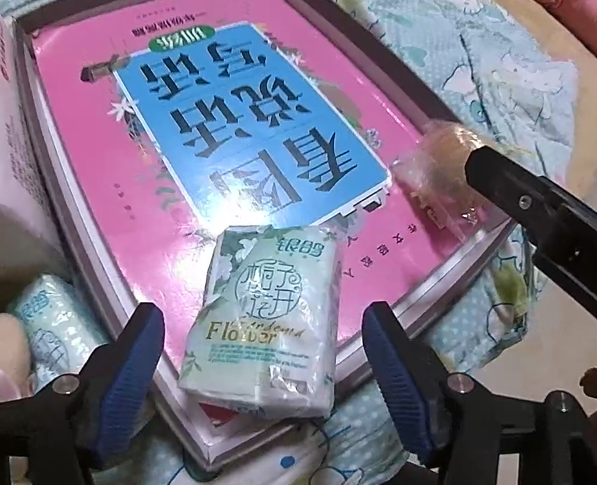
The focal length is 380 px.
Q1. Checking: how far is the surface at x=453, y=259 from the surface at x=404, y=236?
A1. 1.3 inches

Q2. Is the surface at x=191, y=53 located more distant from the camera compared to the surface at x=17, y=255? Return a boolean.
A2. True

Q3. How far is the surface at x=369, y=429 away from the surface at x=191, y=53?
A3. 9.9 inches

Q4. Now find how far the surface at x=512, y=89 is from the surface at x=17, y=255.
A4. 15.0 inches

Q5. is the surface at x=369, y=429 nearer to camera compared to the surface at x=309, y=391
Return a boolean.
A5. False

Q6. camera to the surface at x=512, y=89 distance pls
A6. 11.3 inches

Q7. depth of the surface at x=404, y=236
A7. 8.1 inches

